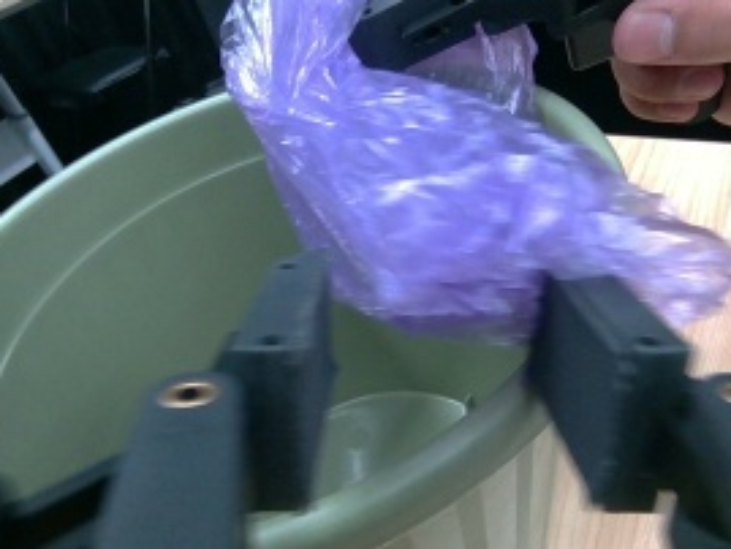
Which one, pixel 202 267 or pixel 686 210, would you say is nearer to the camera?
pixel 202 267

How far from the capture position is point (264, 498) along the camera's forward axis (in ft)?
0.28

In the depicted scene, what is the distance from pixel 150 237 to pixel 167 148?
1.55 inches

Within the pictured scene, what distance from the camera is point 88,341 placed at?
0.788 ft

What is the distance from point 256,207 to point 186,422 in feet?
0.71

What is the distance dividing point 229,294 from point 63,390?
0.270ft

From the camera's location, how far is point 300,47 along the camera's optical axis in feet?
0.60

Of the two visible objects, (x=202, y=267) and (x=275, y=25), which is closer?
(x=275, y=25)

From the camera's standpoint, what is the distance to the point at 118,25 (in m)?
2.11

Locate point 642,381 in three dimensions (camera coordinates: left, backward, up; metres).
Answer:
(-0.035, -0.073, -0.014)

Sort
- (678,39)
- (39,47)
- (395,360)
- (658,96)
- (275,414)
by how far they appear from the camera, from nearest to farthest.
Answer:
1. (275,414)
2. (678,39)
3. (658,96)
4. (395,360)
5. (39,47)

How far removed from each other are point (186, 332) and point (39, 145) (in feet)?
6.22

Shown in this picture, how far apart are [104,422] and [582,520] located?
0.22m

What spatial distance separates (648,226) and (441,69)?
11.6 cm

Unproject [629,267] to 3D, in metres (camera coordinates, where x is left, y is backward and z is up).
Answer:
(-0.044, -0.096, 0.001)

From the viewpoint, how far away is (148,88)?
6.464ft

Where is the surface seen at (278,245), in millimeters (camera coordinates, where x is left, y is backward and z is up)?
(41, -282, 13)

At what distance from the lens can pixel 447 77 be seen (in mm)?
197

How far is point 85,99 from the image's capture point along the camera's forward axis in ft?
5.74

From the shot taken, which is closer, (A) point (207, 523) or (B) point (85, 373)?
(A) point (207, 523)

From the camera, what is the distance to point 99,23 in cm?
209.4

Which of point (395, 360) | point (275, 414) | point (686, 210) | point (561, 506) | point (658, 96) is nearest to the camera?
point (275, 414)

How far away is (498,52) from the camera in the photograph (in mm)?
191
